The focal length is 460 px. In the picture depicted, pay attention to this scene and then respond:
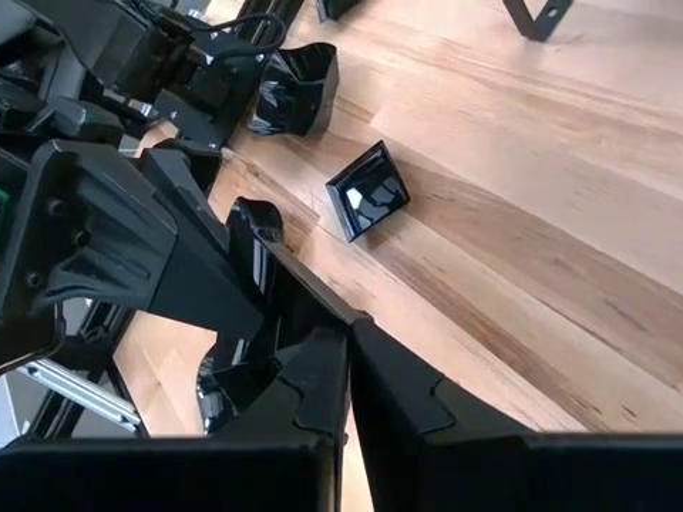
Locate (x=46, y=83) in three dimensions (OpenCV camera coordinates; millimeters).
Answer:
(-493, -289, 730)

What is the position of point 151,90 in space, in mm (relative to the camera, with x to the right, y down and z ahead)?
(-188, -164, 442)

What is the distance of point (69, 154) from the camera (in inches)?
4.86

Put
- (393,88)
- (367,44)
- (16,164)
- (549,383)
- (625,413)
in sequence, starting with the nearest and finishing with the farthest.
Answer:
(16,164), (625,413), (549,383), (393,88), (367,44)

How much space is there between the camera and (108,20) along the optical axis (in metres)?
0.394

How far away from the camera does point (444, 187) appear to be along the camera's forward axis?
13.79 inches

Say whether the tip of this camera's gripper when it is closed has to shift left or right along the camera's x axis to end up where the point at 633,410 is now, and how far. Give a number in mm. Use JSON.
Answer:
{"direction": "right", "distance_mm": 155}

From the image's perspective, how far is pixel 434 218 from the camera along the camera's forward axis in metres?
0.350

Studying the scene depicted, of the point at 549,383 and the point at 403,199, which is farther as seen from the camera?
the point at 403,199

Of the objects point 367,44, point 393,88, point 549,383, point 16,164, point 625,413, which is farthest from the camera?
point 367,44

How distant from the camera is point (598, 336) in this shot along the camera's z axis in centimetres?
27.5

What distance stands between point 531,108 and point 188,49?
327mm

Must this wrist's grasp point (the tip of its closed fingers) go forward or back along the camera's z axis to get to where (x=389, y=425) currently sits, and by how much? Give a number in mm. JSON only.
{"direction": "back", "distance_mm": 38}

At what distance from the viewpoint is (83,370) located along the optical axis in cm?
55.6

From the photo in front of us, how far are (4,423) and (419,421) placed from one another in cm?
352.3

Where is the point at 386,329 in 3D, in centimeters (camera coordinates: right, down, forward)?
(3.4, 5.6, 35.6)

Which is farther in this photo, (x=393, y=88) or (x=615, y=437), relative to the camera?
(x=393, y=88)

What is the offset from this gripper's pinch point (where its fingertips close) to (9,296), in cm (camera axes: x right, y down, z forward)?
(-10.1, -0.6, 1.9)

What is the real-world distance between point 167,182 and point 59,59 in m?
0.754

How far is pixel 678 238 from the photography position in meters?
0.263

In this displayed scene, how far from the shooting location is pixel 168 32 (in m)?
0.424

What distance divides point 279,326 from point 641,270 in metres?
0.230

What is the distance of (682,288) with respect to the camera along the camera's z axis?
0.843 ft

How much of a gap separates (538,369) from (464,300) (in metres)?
0.063

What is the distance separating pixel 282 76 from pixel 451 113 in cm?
17.1

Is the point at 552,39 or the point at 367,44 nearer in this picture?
the point at 552,39

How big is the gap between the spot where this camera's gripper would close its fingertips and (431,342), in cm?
23.5
